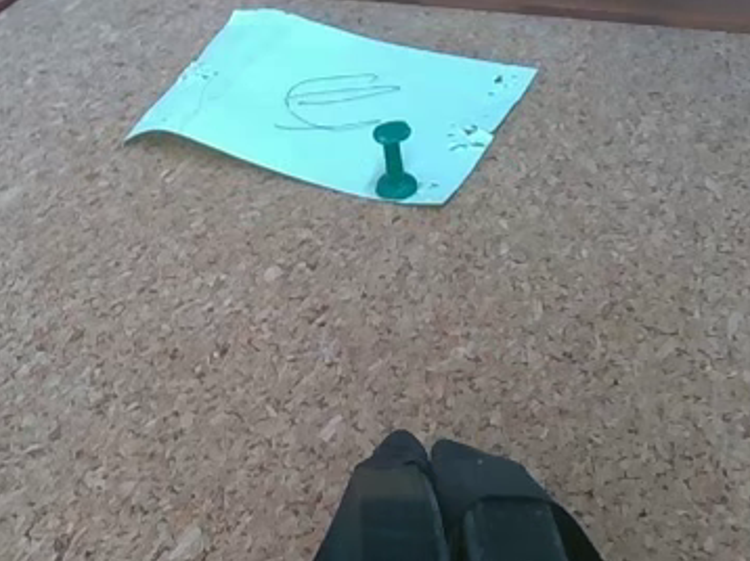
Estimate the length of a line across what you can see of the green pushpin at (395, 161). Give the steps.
True size ≈ 1.4 cm
Endpoints: (394, 122), (397, 199)
Apparent size = sqrt((397 - 394)^2 + (199 - 122)^2) = 77 px
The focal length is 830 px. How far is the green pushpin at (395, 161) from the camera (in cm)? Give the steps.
Depth = focal length * true size / apparent size = 830 * 1.4 / 77 = 15.1 cm
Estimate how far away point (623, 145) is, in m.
0.154
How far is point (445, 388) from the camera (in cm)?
12.0
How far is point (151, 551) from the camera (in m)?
0.107
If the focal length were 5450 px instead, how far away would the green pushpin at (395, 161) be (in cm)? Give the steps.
Depth = focal length * true size / apparent size = 5450 * 1.4 / 77 = 99.1 cm
